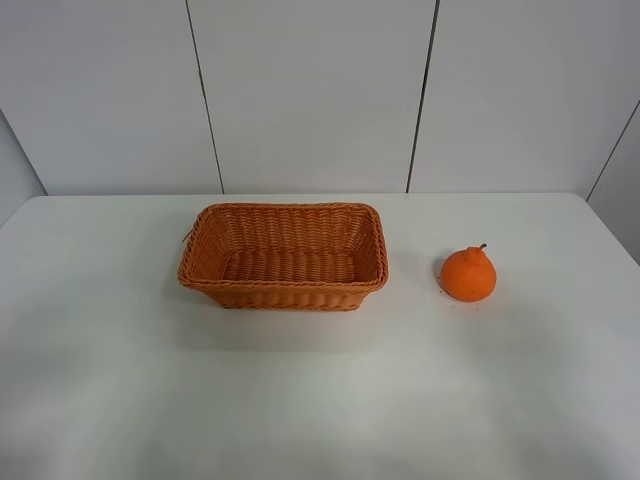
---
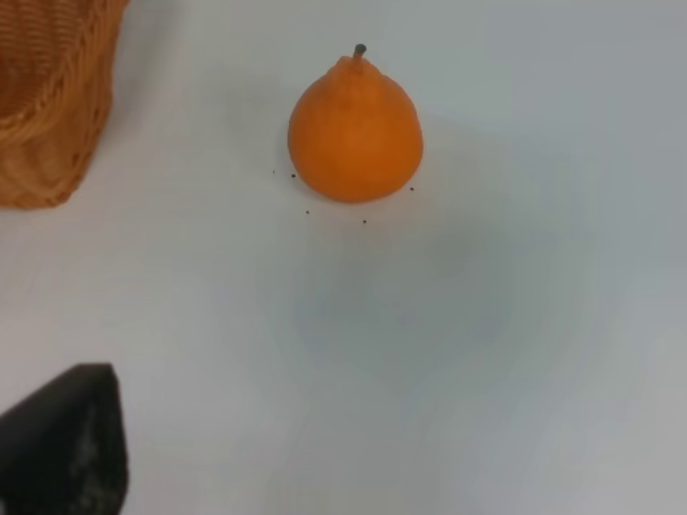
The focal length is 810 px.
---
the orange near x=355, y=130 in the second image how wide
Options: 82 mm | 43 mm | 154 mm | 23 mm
82 mm
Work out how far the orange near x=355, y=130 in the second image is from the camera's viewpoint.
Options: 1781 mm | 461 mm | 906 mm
461 mm
